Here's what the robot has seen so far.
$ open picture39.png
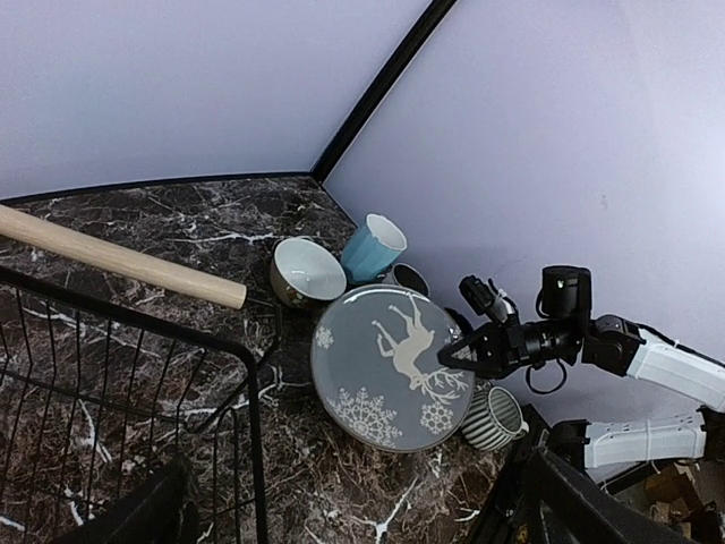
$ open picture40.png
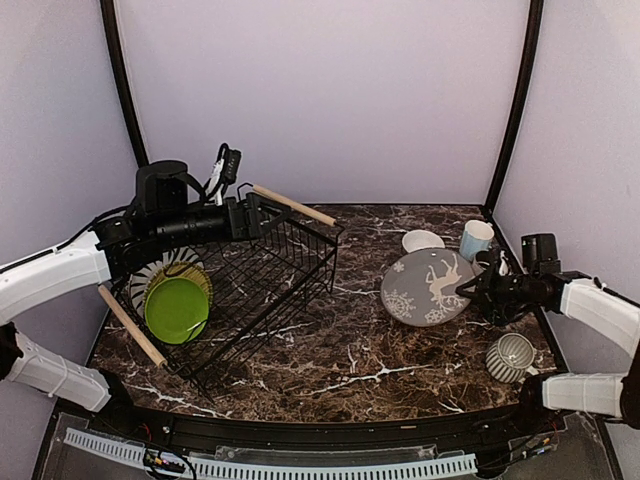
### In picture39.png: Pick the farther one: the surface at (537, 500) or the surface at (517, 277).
The surface at (517, 277).

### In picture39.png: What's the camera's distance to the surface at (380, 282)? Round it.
67 cm.

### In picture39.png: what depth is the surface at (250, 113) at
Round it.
63 cm.

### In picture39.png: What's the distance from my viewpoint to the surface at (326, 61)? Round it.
65 cm.

